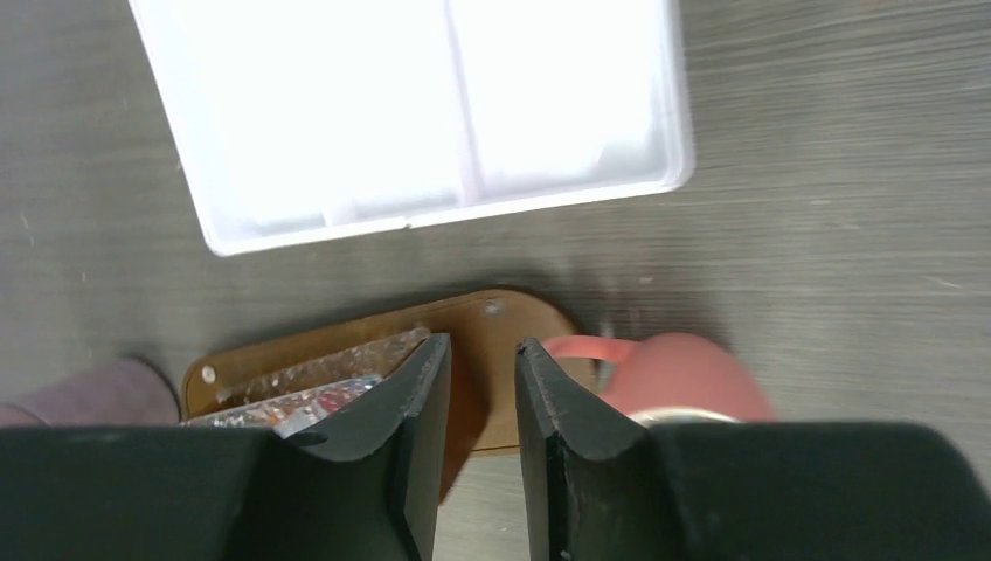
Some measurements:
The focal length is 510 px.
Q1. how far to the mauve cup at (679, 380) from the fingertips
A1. 10.0 centimetres.

